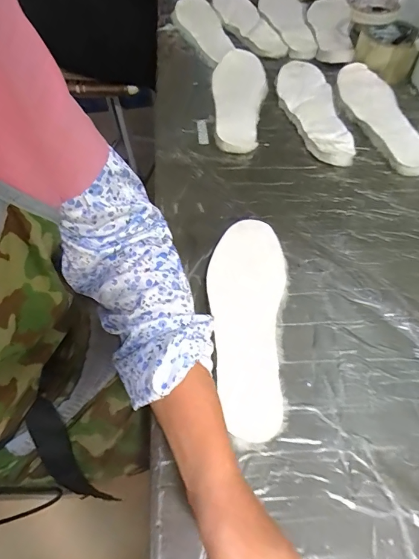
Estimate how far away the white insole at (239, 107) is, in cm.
62.2
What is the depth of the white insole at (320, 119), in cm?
60.1
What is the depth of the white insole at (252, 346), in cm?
40.2
